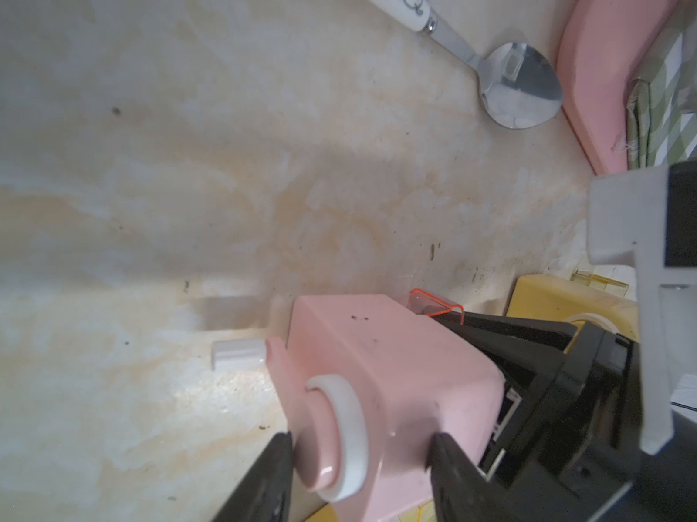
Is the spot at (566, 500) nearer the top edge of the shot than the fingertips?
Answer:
no
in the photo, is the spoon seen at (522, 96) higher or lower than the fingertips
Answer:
higher
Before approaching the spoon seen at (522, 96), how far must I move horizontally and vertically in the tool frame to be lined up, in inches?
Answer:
right 3.7 inches / up 3.7 inches
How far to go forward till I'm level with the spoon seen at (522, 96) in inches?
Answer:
roughly 4.6 inches
